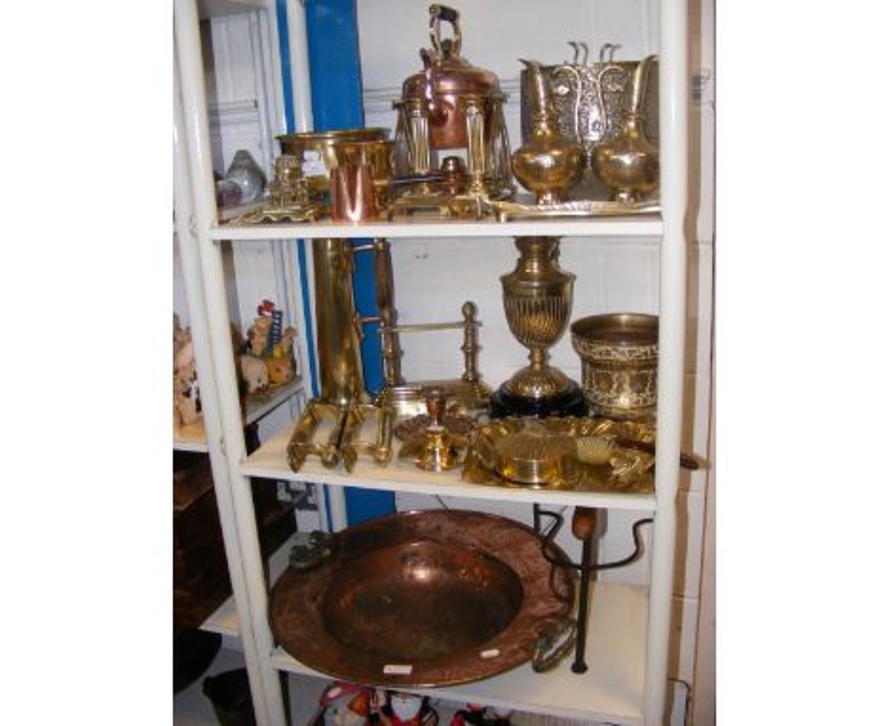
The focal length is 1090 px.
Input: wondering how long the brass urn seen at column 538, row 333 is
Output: Measured end to end, the brass urn seen at column 538, row 333 is approximately 0.33 m.
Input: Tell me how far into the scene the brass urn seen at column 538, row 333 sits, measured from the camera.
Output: The brass urn seen at column 538, row 333 is at a depth of 2.06 m.
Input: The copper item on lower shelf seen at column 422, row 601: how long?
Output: The longest side of the copper item on lower shelf seen at column 422, row 601 is approximately 0.59 m.
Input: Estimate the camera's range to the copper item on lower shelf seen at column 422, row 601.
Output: The range from the camera to the copper item on lower shelf seen at column 422, row 601 is 2.14 m.
